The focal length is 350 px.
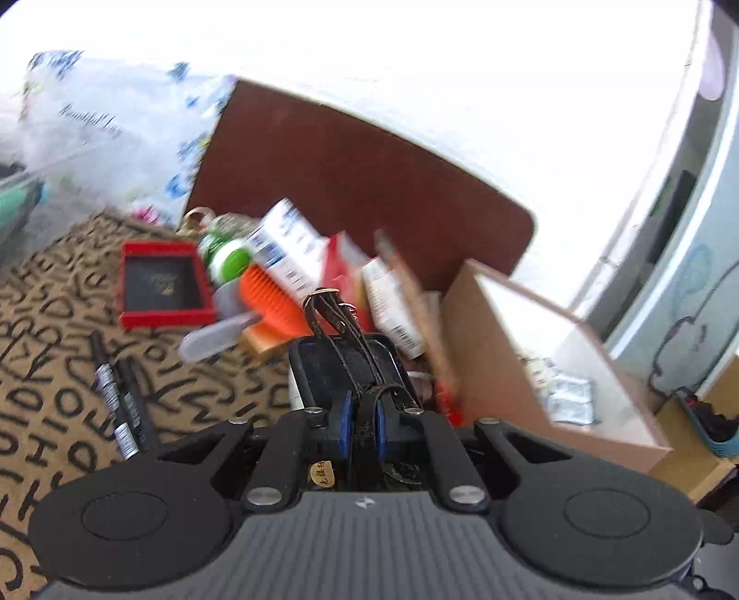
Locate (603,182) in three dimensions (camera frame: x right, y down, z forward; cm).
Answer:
(41.4, -23.0, 45.6)

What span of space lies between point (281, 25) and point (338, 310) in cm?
43.4

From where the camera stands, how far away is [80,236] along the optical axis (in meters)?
0.310

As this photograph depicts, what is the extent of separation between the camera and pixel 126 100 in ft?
1.080

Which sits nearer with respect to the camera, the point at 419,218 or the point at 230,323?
the point at 230,323

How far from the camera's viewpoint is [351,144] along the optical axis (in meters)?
0.394

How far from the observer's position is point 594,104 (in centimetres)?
38.5

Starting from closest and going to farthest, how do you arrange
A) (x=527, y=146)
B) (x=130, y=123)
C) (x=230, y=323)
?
(x=230, y=323) < (x=130, y=123) < (x=527, y=146)

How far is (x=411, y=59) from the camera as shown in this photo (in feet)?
1.208

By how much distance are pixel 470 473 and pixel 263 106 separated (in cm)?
44.5

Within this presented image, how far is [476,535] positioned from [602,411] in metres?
0.468

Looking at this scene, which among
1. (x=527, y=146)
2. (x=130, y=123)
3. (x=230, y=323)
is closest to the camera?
(x=230, y=323)

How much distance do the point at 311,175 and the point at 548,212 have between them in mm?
376

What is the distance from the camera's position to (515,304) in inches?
18.97

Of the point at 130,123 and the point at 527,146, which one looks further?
the point at 527,146

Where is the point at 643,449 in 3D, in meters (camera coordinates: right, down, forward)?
(0.282, 0.135, 0.241)

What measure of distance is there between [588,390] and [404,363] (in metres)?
0.276

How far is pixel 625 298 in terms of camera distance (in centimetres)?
158.6

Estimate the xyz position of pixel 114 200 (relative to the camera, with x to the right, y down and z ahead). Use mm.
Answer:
(-372, -172, 393)

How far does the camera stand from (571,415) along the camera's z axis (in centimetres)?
35.5

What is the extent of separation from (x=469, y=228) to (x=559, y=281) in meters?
0.238

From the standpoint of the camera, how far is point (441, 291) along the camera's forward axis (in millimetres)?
499

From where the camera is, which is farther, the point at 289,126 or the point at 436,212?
the point at 436,212
